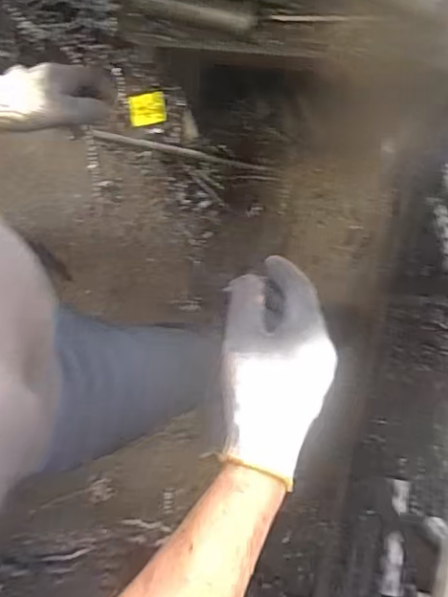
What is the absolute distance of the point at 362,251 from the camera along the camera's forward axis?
1.284m

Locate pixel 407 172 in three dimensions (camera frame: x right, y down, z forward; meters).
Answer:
(0.426, -0.293, 1.178)

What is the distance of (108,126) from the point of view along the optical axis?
4.230 feet

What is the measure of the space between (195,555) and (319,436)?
85.5cm

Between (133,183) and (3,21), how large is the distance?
47.9 cm

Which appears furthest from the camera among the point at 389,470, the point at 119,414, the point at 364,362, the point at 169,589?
the point at 364,362

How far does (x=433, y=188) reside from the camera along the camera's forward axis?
1152 millimetres

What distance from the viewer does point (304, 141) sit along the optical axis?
121.7 cm

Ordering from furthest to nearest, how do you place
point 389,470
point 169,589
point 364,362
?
point 364,362, point 389,470, point 169,589

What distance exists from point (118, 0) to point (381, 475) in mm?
1157

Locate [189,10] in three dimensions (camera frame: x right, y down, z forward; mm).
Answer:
(-54, -423, 723)

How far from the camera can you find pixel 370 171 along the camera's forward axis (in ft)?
3.980

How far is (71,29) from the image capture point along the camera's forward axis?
1.219 m

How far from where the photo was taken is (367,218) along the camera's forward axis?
49.66 inches

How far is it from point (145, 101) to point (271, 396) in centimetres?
107.8

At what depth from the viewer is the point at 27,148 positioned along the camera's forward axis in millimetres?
1296

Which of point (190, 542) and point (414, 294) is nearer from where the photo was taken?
point (190, 542)

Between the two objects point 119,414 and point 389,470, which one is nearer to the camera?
point 119,414

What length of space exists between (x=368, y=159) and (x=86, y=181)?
67.9cm

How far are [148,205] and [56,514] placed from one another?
2.236 ft

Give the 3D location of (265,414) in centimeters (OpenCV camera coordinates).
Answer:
(3.0, 7.2, 38.7)

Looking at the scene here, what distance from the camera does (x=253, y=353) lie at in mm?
394

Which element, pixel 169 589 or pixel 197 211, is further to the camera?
pixel 197 211
